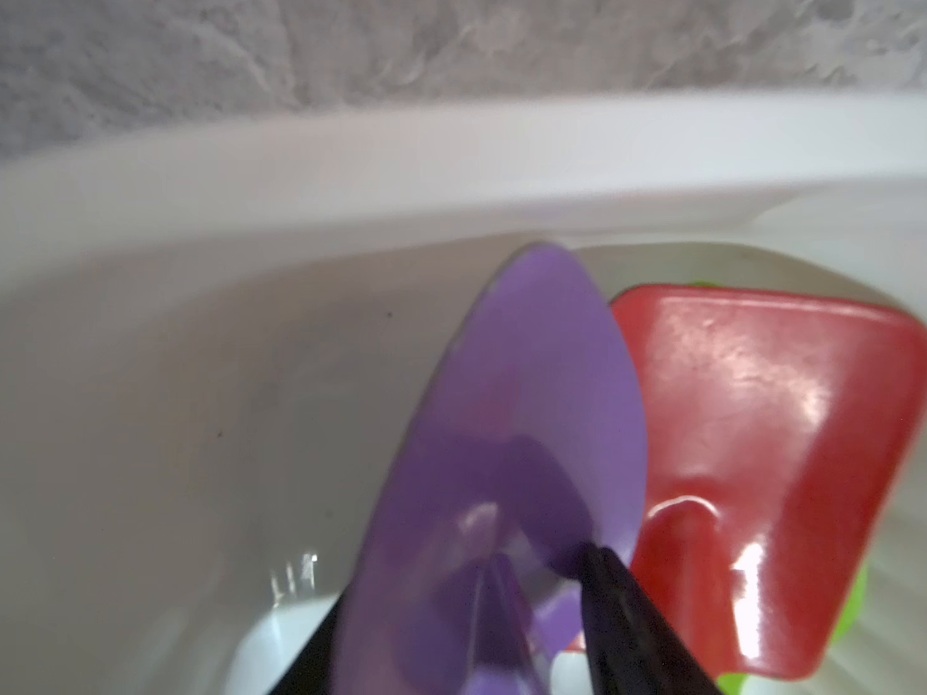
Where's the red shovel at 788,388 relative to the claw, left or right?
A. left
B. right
B
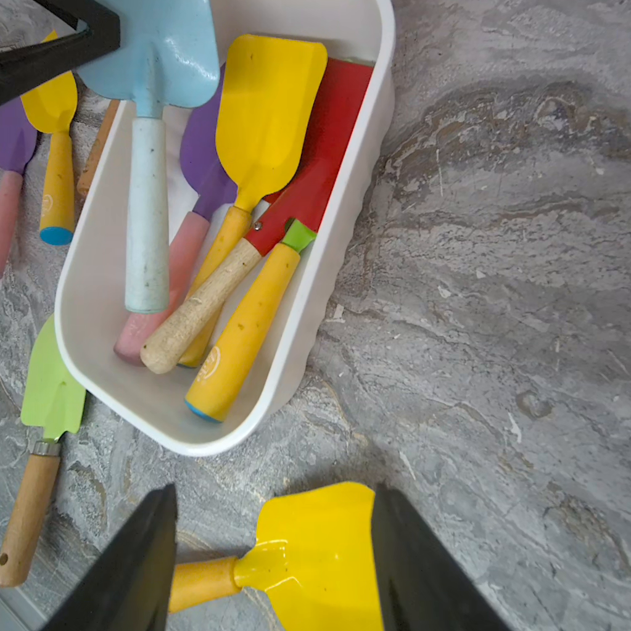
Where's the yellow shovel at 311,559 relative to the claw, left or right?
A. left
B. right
B
